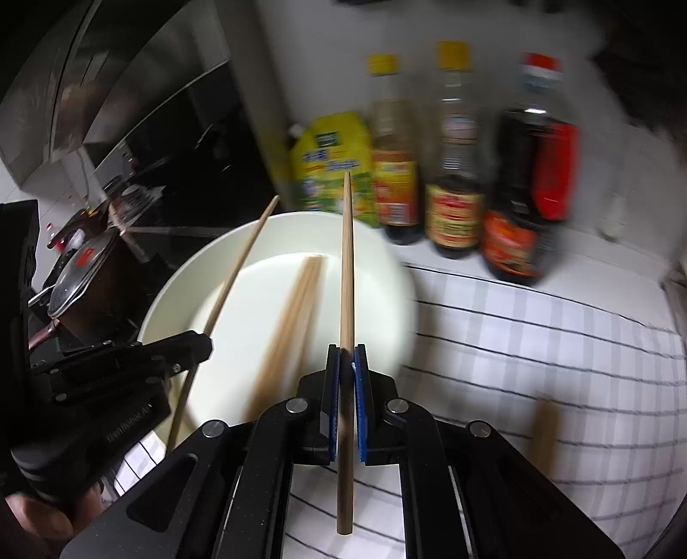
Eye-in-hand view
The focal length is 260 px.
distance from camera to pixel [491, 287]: 25 centimetres
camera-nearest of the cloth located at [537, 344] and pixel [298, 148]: The cloth located at [537, 344]
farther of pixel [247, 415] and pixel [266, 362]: Pixel [266, 362]
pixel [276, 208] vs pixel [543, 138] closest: Pixel [543, 138]
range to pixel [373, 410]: 8 centimetres
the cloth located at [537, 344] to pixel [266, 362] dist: 27 centimetres
